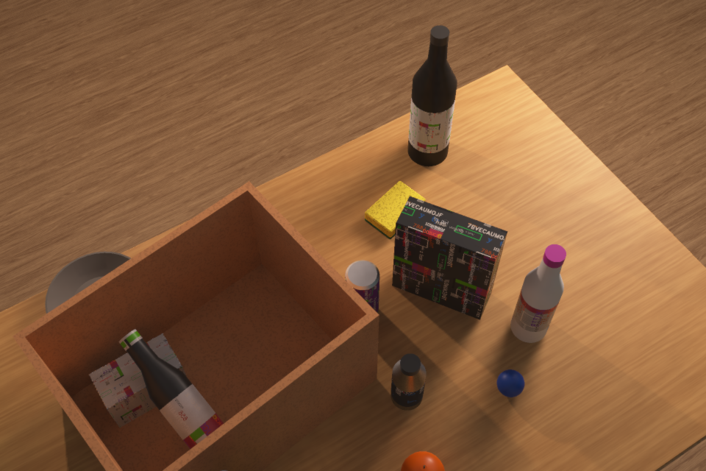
Estimate how far from the lens the spot at pixel (x=599, y=191) is. [meters]
Answer: 1.54 m
From the camera, how far is the spot at pixel (x=674, y=86)? [meters]
Answer: 2.71 m
Which has the larger depth value, the bottle near (x=539, y=296) or the sponge near (x=390, y=209)?
Answer: The sponge
How much depth separates the ball near (x=510, y=383) from the spot at pixel (x=396, y=66)? [meters]
Answer: 1.47 m
